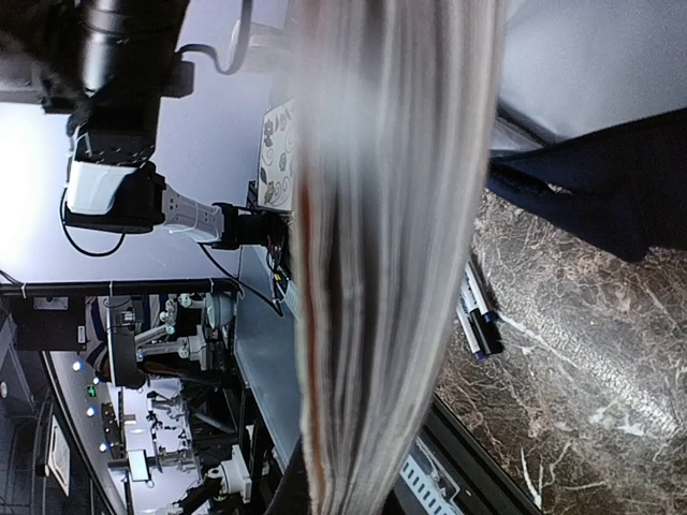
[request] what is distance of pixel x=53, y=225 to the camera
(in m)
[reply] The range from the camera to pixel x=53, y=225 is 0.712 meters.
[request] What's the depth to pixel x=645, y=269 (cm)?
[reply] Relative to the camera, pixel x=645, y=269 sits at a depth of 16.9 centimeters.
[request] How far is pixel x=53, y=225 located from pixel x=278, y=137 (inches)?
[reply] Taking depth into account, pixel x=53, y=225 and pixel x=278, y=137 are 23.4 inches apart.
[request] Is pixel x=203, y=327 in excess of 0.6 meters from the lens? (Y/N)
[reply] Y
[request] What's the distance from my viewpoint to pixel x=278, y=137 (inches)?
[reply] From the lens, pixel x=278, y=137 is about 27.2 inches away.
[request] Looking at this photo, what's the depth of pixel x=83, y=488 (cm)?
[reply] Looking through the camera, pixel x=83, y=488 is about 365.6 centimeters away.
